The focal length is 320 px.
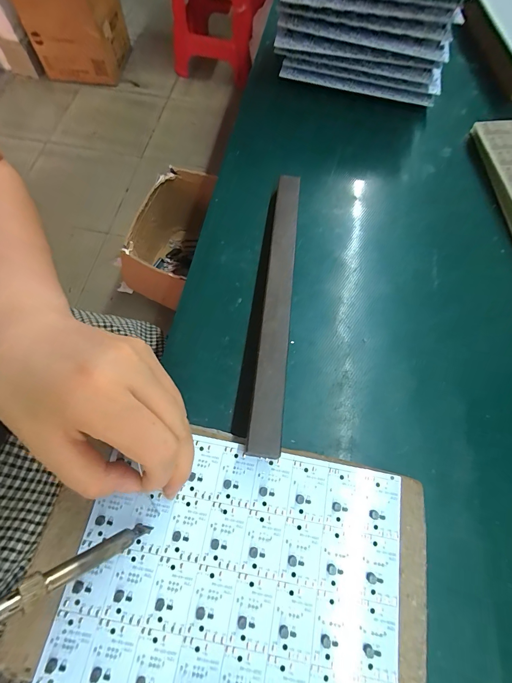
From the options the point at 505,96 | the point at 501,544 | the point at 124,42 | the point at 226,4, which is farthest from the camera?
the point at 124,42

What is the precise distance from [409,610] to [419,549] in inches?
1.20

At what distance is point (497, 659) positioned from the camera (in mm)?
173

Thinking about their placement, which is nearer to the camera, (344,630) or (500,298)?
(344,630)

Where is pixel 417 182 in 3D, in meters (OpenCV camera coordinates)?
(0.158, -0.156, 0.313)

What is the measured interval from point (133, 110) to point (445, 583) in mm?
1696

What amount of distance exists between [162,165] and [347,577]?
1.343 metres

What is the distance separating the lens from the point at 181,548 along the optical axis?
0.563ft

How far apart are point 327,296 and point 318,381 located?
0.071 metres

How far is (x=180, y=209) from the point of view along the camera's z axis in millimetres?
1023

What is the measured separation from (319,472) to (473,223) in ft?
0.884

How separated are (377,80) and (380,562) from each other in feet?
1.429

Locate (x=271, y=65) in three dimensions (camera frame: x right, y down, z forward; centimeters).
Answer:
(1.7, -30.0, 34.6)

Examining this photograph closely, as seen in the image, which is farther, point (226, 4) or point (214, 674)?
point (226, 4)

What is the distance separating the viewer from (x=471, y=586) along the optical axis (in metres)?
0.188

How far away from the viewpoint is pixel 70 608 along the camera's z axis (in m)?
0.158

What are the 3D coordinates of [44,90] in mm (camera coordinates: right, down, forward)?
(-851, -1013, 1286)

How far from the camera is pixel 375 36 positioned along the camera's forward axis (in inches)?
12.14

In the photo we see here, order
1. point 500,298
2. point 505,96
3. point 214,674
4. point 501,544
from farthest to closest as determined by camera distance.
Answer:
point 505,96 > point 500,298 > point 501,544 > point 214,674

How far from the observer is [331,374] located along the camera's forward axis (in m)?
0.234

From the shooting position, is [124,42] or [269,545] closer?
[269,545]

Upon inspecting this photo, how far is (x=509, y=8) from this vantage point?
0.537 metres

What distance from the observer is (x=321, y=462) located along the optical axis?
0.627ft
